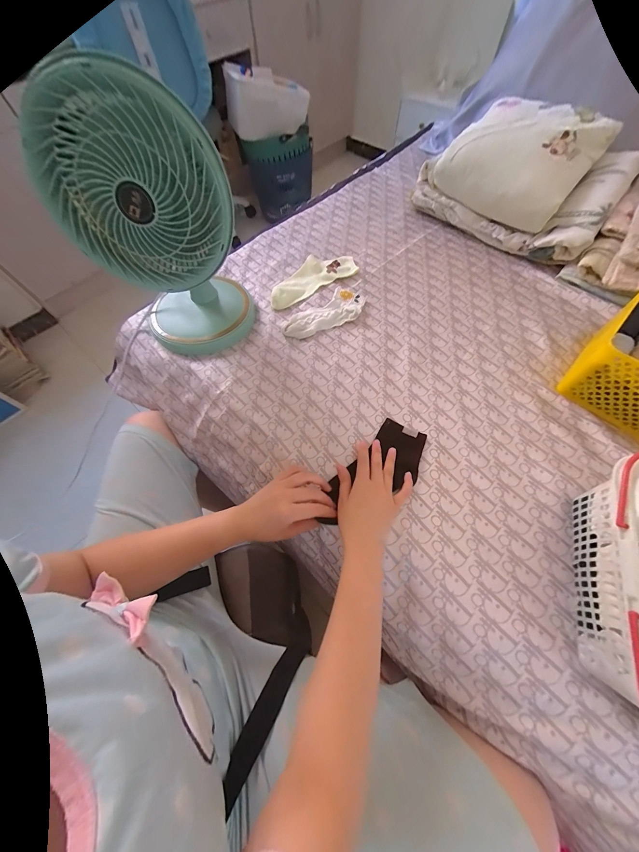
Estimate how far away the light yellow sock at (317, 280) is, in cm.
63.5
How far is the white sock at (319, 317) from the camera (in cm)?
58.9
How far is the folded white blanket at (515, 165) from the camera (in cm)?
63.8
